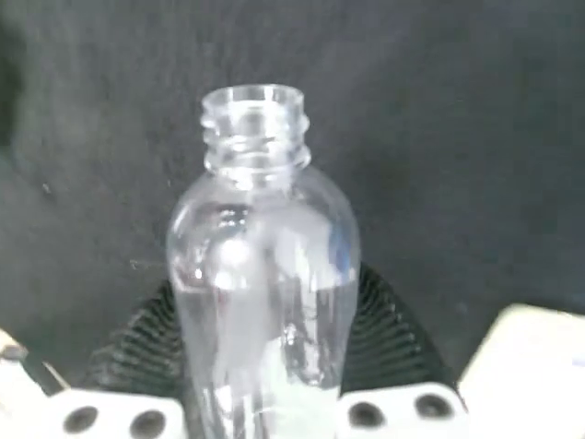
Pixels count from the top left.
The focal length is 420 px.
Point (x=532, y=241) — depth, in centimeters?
Approx. 17.5 centimeters.

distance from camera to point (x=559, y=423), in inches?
Approx. 8.7 inches.

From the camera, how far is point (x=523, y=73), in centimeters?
Approx. 14.5 centimeters.

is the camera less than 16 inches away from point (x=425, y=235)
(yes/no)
Yes.

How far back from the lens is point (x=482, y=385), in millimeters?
Approx. 207 millimeters.

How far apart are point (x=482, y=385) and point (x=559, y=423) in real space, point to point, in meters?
Approx. 0.055 meters.

